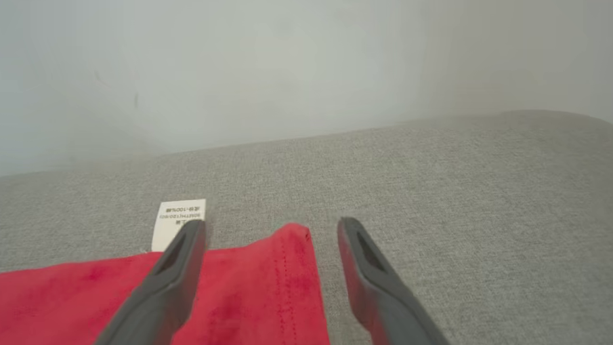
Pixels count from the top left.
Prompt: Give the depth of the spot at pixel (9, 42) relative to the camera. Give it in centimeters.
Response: 36.0 centimeters.

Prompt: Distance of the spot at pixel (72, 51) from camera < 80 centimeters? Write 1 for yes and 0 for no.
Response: 1

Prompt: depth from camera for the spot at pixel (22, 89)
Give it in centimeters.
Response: 38.7 centimeters.

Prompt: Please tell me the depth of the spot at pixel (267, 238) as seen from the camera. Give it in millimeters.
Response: 169 millimeters.

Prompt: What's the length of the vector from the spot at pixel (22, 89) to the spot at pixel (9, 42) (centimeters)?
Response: 5.3 centimeters.

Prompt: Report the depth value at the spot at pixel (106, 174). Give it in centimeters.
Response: 24.8 centimeters.

